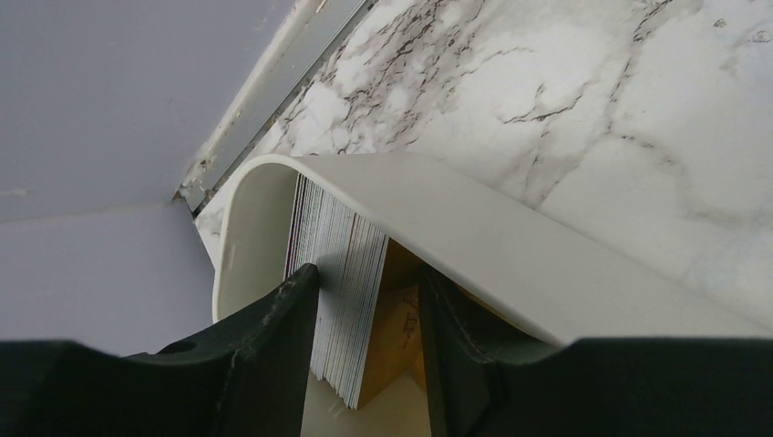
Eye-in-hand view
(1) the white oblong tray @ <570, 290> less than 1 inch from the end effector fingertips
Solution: no
